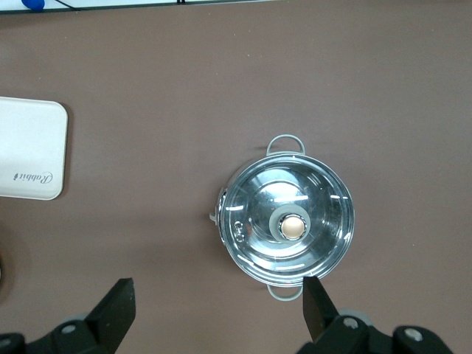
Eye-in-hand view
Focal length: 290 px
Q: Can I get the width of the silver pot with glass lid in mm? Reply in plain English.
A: Something like 246 millimeters.
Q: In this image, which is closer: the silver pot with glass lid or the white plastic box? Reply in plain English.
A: Pretty sure it's the silver pot with glass lid.
